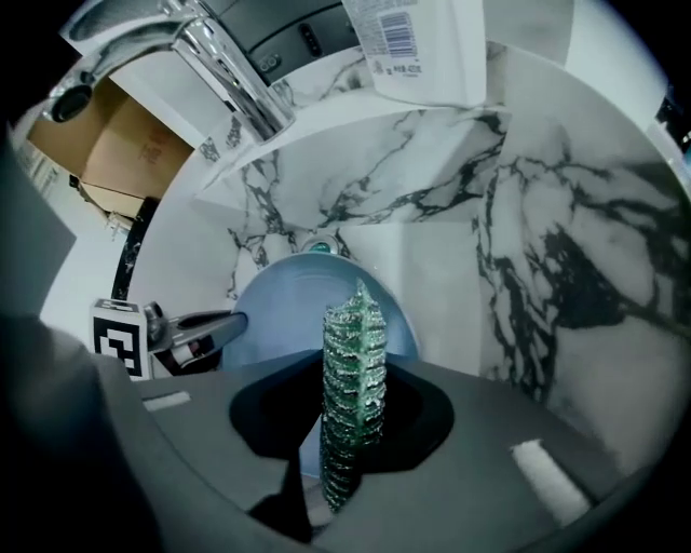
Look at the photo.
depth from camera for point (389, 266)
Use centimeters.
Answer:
18.2 cm
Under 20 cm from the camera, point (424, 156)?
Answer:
yes
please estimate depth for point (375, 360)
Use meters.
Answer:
0.070 m
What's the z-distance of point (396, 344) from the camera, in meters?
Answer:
0.141 m
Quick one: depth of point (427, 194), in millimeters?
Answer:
140 mm
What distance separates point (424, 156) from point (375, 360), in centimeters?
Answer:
13.9 cm
